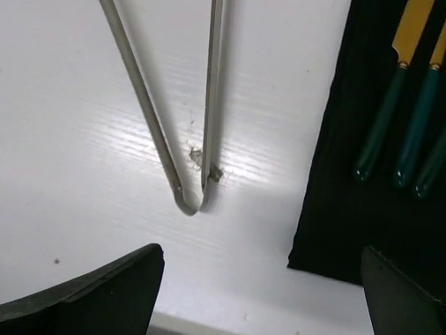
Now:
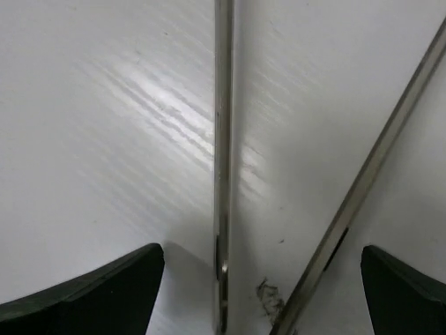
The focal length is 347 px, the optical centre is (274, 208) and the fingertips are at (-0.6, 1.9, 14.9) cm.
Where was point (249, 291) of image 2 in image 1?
[186, 158]
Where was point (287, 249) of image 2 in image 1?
[197, 125]
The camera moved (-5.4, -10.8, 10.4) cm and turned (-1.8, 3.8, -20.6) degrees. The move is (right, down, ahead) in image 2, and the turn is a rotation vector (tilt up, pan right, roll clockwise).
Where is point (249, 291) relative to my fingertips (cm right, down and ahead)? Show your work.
Match in image 1: (186, 158)
Lens distortion: small
Without the rotation = (186, 158) rotated by (1.8, -3.8, 20.6) degrees = (187, 113)
Shift in y = 113 - 291 = -178 px
Pixels from centre = 113 - 208 = -95 px
Depth = (focal length × move down - pixels from centre × move ahead) / shift = (347 × (-10.8) - (-95) × 10.4) / (-178) = (-3747.6 - (-988)) / (-178) = -2759.6 / (-178) = 15.5 cm
Right of the camera = (x - centre x) × depth / focal length = (249 - 274) × 15.5 / 347 = -1.1 cm
Down from the camera = (y - centre y) × depth / focal length = (291 - 208) × 15.5 / 347 = 3.7 cm
From the fingertips = (right, down, depth) - fingertips = (-1.1, 3.7, 15.5) - (-0.6, 1.9, 14.9) = (-0.5, 1.8, 0.6) cm
Would closing now pinch that exact spot? maybe
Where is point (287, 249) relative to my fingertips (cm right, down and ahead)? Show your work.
Match in image 1: (197, 125)
Lens distortion: small
Without the rotation = (197, 125) rotated by (1.8, -3.8, 20.6) degrees = (209, 86)
Shift in y = 86 - 249 = -163 px
Pixels from centre = 86 - 208 = -122 px
Depth = (focal length × move down - pixels from centre × move ahead) / shift = (347 × (-10.8) - (-122) × 10.4) / (-163) = (-3747.6 - (-1268.8)) / (-163) = -2478.8 / (-163) = 15.2 cm
Right of the camera = (x - centre x) × depth / focal length = (287 - 274) × 15.2 / 347 = 0.6 cm
Down from the camera = (y - centre y) × depth / focal length = (249 - 208) × 15.2 / 347 = 1.8 cm
From the fingertips = (right, down, depth) - fingertips = (0.6, 1.8, 15.2) - (-0.6, 1.9, 14.9) = (1.2, -0.1, 0.3) cm
Would closing now pinch that exact spot? yes
